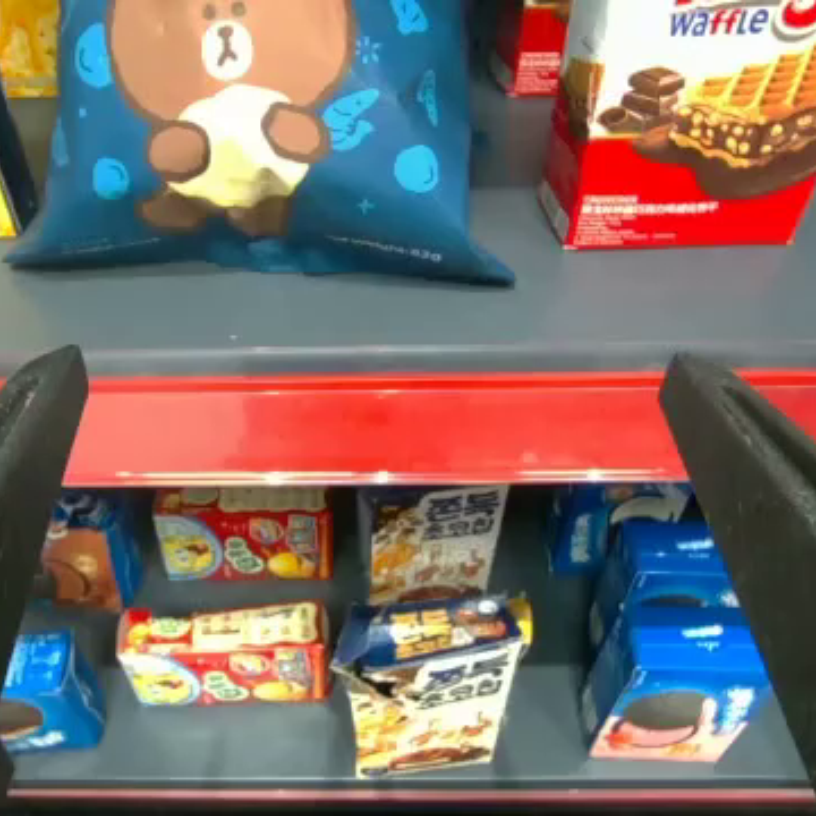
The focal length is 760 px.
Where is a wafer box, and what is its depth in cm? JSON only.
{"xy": [710, 82], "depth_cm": 27.3}
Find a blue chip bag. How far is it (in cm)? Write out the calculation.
Location: (261, 134)
Edges: (57, 127), (470, 141)
Size in the image = √((470 - 57)² + (141 - 127)²) = 413 px
Physical size ≈ 14.9 cm
Distance from the camera = focal length · physical size / size in the image = 760 · 14.9 / 413 = 27.4 cm
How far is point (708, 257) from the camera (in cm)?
31.3
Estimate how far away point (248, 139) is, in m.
0.25
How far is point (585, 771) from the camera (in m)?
0.54
